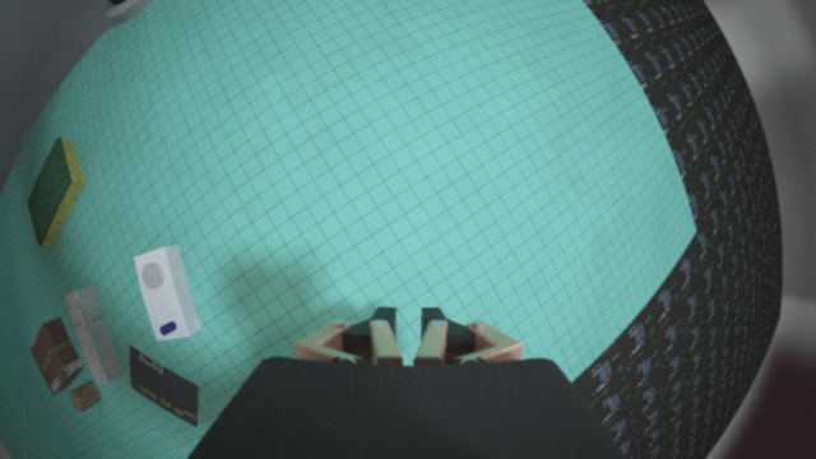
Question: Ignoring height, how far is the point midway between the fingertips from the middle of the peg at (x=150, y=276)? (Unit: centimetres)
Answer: Around 18.3 cm.

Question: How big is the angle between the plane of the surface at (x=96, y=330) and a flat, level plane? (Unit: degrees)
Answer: Around 89 degrees.

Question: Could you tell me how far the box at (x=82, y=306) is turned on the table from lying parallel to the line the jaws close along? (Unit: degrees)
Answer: Around 73 degrees.

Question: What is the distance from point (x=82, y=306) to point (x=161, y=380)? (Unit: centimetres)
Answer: Around 10.6 cm.

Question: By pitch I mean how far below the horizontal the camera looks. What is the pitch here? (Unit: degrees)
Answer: Around 82 degrees.

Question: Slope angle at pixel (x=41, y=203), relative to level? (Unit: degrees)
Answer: Around 0 degrees.

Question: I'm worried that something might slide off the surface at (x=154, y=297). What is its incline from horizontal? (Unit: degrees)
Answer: Around 0 degrees.

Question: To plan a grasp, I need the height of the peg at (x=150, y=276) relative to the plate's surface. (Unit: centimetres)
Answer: Around 0.6 cm.

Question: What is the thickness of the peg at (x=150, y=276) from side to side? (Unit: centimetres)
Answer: Around 1.9 cm.

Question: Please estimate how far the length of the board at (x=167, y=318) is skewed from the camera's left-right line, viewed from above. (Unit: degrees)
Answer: Around 76 degrees.

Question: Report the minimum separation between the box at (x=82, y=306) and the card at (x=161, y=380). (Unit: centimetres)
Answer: Around 0.9 cm.

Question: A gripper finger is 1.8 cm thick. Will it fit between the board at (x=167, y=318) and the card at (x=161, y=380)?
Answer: Yes.

